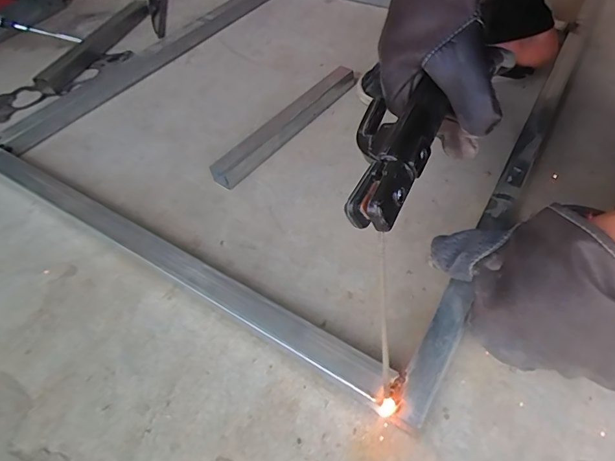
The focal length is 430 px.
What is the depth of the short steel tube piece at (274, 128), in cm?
54.6
